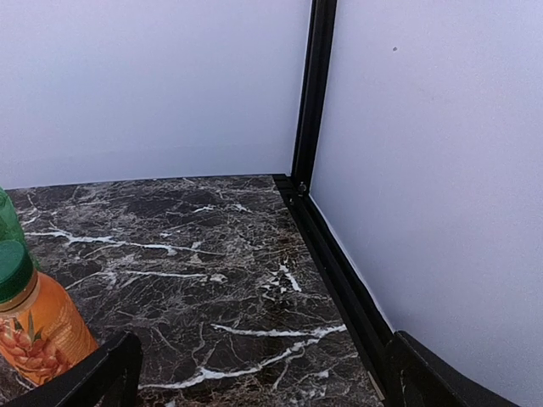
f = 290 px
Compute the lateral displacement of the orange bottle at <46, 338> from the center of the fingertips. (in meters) 0.12 meters left
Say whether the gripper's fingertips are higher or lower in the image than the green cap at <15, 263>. lower
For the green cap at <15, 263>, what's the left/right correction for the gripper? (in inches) 5 inches left
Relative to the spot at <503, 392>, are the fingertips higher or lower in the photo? higher
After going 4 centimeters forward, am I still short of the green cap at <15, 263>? no
